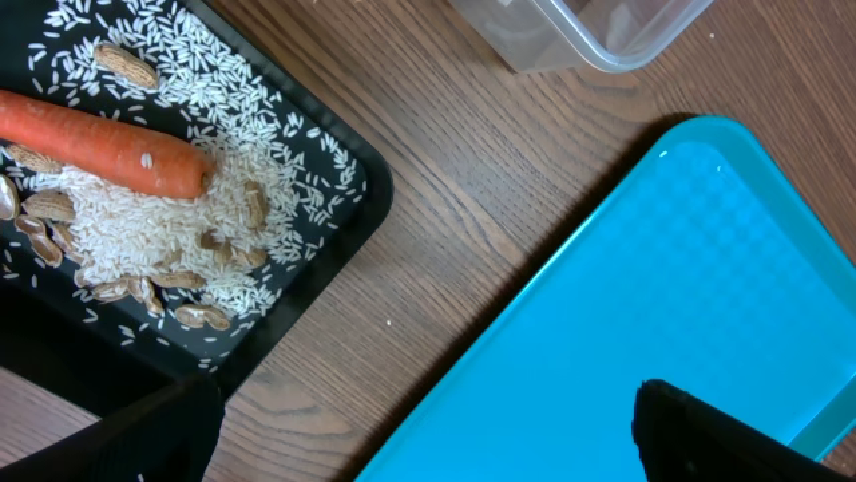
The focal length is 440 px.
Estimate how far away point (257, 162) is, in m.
0.231
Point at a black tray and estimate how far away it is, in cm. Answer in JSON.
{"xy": [63, 352], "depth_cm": 22.2}
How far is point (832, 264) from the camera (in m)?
0.311
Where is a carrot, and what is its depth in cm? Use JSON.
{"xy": [99, 145], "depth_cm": 19.6}
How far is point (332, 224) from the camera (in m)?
0.248
